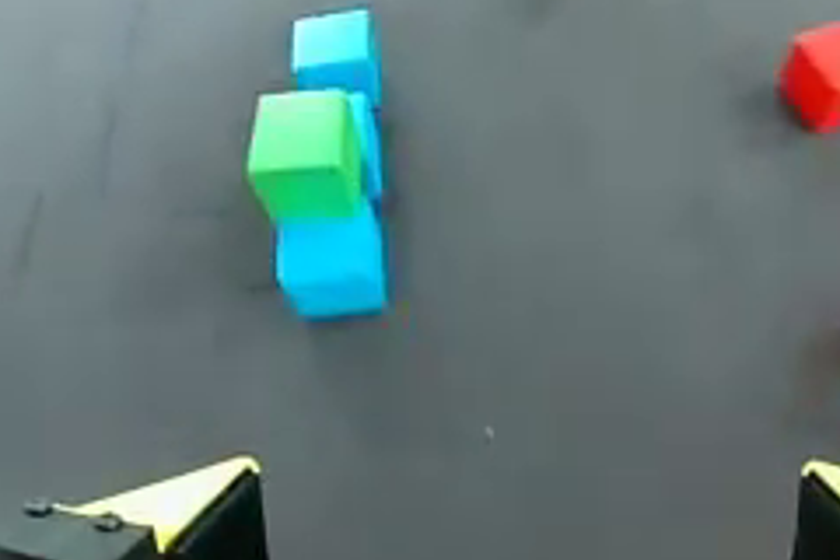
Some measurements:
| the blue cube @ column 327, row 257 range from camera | 22.9cm |
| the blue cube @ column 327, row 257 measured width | 3.4cm |
